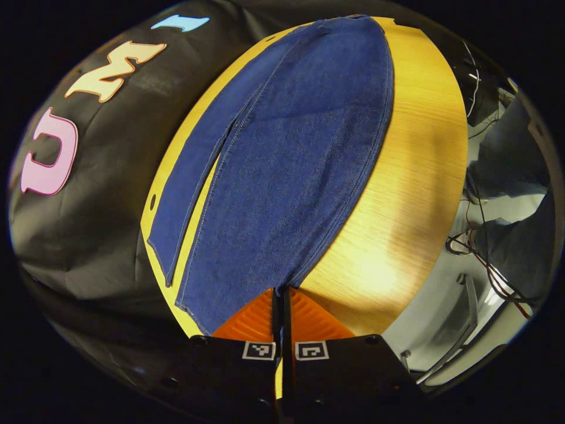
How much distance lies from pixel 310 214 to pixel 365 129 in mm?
85

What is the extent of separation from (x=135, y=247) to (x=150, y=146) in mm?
424

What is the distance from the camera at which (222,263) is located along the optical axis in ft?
0.61

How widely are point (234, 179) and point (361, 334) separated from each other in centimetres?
20.0

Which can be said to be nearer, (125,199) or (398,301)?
(398,301)

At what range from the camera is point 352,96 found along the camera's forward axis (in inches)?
5.08

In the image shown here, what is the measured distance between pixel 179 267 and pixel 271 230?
21.6 centimetres

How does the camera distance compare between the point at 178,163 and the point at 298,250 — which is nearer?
the point at 298,250

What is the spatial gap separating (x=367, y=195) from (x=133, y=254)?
0.79 m

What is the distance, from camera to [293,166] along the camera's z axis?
0.501 ft

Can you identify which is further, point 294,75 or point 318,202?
point 294,75

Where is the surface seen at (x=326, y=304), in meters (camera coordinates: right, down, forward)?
(0.030, 0.073, 0.115)

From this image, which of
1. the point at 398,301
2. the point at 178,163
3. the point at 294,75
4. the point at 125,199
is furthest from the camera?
the point at 125,199

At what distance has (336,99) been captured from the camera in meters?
0.14

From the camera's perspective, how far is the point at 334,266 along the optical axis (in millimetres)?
118

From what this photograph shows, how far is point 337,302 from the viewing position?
0.11 metres

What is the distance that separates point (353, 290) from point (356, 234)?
0.04 m

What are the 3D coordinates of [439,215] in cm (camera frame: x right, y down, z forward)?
(9.2, 0.1, 8.2)

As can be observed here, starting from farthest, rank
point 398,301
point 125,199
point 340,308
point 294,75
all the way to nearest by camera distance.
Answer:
1. point 125,199
2. point 294,75
3. point 340,308
4. point 398,301

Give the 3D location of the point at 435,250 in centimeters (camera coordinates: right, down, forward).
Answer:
(8.8, 2.5, 8.0)

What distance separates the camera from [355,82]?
12.8 centimetres

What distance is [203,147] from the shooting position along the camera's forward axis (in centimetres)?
28.1

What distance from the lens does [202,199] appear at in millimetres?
246
